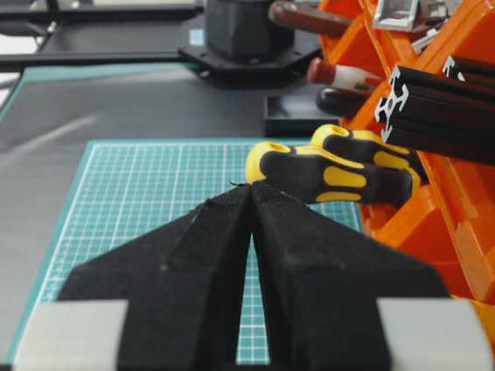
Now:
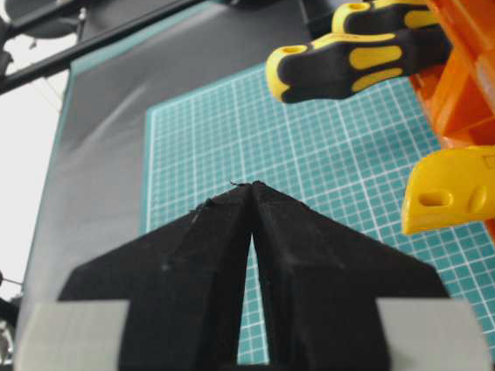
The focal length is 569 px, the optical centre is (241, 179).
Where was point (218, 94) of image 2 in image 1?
[163, 151]
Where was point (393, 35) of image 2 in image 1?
[363, 166]
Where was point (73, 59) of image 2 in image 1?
[28, 65]
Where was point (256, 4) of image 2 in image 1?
[223, 84]
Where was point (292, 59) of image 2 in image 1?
[276, 156]
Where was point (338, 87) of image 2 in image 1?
[306, 193]
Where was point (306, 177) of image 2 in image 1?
hidden
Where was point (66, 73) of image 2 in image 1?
[16, 76]
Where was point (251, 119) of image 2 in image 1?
[188, 186]
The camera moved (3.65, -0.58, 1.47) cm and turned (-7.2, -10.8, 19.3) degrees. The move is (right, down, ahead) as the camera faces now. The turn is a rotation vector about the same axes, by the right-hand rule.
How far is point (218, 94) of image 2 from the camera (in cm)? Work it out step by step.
Match in image 1: (163, 151)
Lens distortion: small
Corrected for the turn = (163, 151) rotated by (7.2, 10.8, -19.3) degrees = (252, 90)
Disparity in x = 252 - 218 = 34 px
Pixels from centre = 252 - 241 = 11 px
Depth = (focal length * move right - pixels from centre * move ahead) / disparity = (569 * 3.65 - 11 * 1.47) / 34 = (2076.85 - 16.17) / 34 = 2060.68 / 34 = 60.6 cm
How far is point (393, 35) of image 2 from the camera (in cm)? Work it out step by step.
Match in image 1: (363, 166)
Lens distortion: small
Corrected for the turn = (363, 166) rotated by (7.2, 10.8, -19.3) degrees = (457, 30)
Disparity in x = 457 - 393 = 64 px
Pixels from centre = 457 - 241 = 216 px
Depth = (focal length * move right - pixels from centre * move ahead) / disparity = (569 * 3.65 - 216 * 1.47) / 64 = (2076.85 - 317.52) / 64 = 1759.33 / 64 = 27.5 cm
